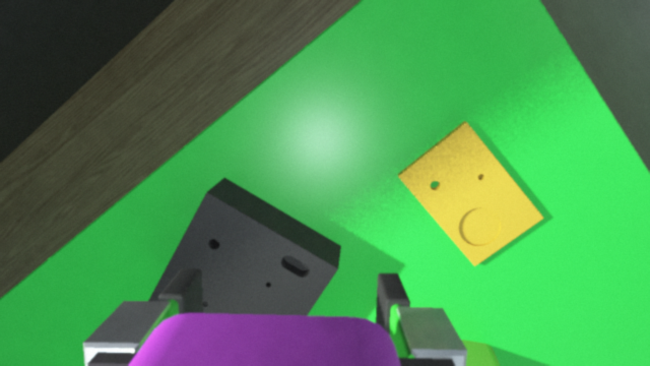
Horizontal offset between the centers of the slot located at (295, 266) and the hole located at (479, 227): 19.5 centimetres
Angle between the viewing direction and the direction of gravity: 16 deg
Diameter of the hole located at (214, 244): 1.2 centimetres
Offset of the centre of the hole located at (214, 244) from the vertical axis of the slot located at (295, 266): 8.6 centimetres
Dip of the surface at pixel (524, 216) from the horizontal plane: 0 deg
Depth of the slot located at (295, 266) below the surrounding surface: 1.6 centimetres
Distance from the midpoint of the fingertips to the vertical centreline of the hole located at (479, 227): 17.5 centimetres
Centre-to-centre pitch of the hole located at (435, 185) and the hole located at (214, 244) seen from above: 23.2 centimetres
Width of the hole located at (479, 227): 4.4 centimetres
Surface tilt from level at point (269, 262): 0 deg
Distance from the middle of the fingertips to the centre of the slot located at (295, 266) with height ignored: 12.2 centimetres
